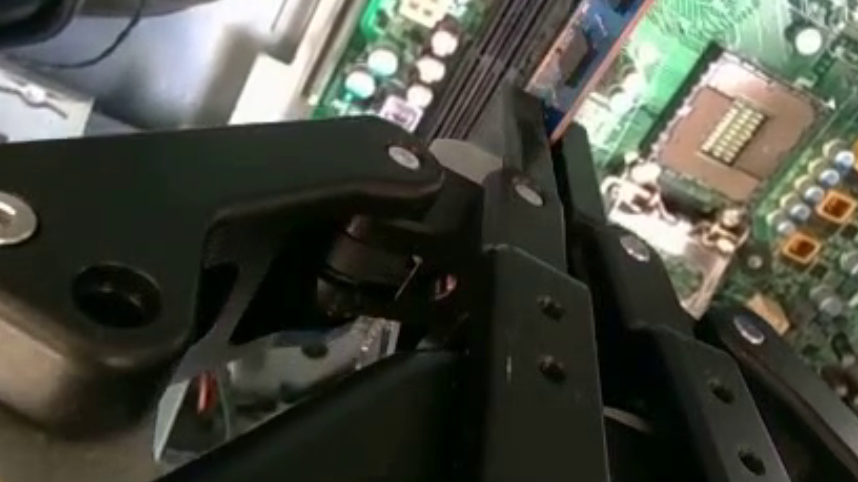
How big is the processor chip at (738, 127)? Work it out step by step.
Physical span ~ 3.8 cm
Edges: (703, 183), (769, 80)
Span in the image = sqrt((769 - 703)**2 + (183 - 80)**2) = 122 px
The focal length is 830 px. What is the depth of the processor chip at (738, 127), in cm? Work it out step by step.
Distance from the camera = focal length * physical span / span in the image = 830 * 3.8 / 122 = 25.9 cm
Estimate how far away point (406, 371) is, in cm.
8.4
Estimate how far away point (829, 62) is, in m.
0.249
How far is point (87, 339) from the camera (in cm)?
6.4
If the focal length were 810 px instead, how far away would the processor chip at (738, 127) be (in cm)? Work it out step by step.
Distance from the camera = focal length * physical span / span in the image = 810 * 3.8 / 122 = 25.2 cm
